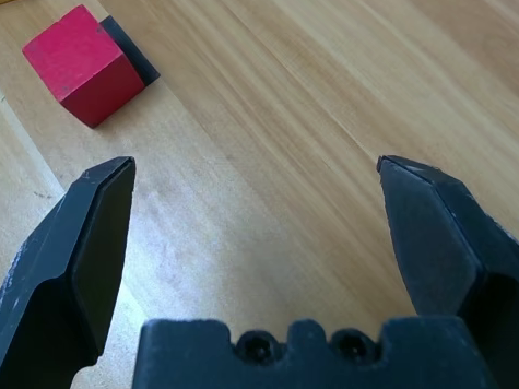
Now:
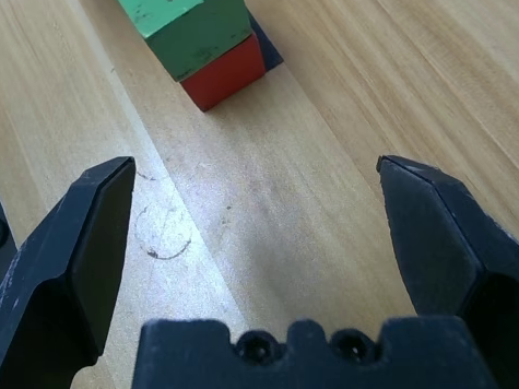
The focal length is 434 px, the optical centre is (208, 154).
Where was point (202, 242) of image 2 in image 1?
hidden
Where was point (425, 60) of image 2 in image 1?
[280, 64]
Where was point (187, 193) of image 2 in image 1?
hidden
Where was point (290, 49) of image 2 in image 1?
[164, 65]
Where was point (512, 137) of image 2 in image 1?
[354, 121]
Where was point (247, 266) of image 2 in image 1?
[142, 263]
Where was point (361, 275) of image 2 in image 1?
[242, 257]
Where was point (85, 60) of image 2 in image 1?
out of view
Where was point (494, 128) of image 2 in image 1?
[339, 115]
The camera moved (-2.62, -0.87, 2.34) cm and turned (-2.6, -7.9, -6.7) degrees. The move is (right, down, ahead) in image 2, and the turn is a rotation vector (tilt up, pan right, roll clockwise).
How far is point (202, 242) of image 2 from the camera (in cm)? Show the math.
Match in image 1: hidden, so can't triangulate
Estimated depth ≈ 20.7 cm
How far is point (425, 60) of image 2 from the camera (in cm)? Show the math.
Match in image 1: (280, 64)
Lens distortion: small
Without the rotation = (280, 64) rotated by (2.6, 7.9, 6.7) degrees = (356, 53)
Disparity in x = 356 − 425 = -69 px
Pixels from centre = 356 − 208 = 148 px
Depth = (focal length × move right − pixels from centre × move ahead) ÷ disparity = (434 × (-2.62) − 148 × 2.34) ÷ (-69) = (-1137.08 − 346.32) ÷ (-69) = -1483.4 ÷ (-69) = 21.5 cm
